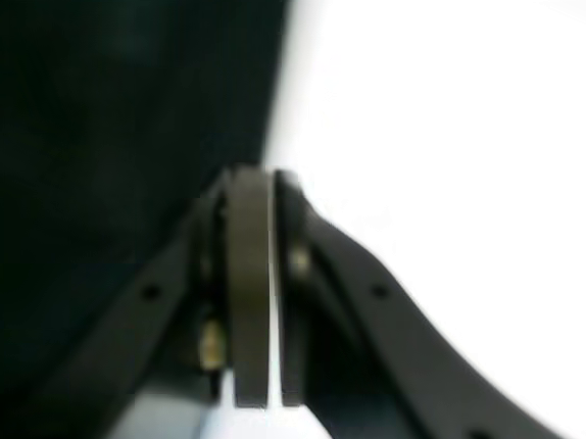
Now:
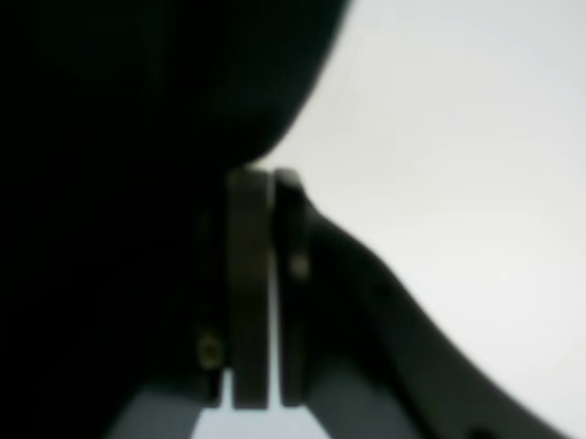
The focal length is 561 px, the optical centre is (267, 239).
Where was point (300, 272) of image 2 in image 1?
on the gripper
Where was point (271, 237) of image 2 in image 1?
on the gripper
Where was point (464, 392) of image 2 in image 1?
on the gripper
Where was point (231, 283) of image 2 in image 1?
on the gripper
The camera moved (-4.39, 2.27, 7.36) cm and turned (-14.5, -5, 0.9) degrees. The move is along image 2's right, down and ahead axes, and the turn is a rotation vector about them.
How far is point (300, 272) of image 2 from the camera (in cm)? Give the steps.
Match in image 1: it moves with the camera, so can't triangulate
Depth ≈ 9.2 cm
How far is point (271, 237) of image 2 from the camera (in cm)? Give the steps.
Match in image 1: it moves with the camera, so can't triangulate
Depth ≈ 9.7 cm
